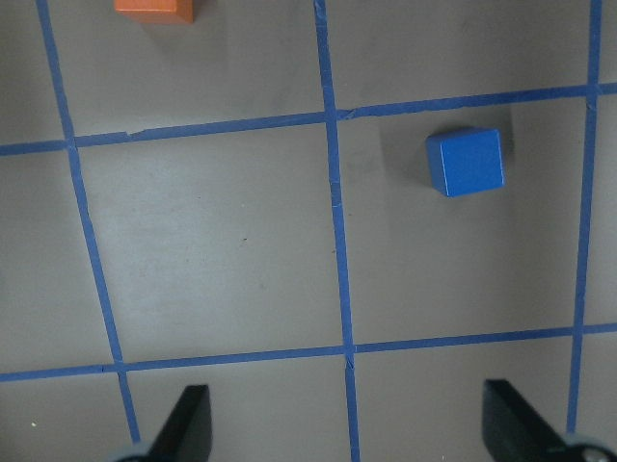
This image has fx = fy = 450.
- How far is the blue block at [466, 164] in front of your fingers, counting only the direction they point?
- around 8.8 in
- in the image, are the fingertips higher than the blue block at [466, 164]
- no
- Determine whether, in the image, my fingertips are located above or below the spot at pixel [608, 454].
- above
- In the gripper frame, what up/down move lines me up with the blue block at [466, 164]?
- 3.5 in up
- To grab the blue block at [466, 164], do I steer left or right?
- right
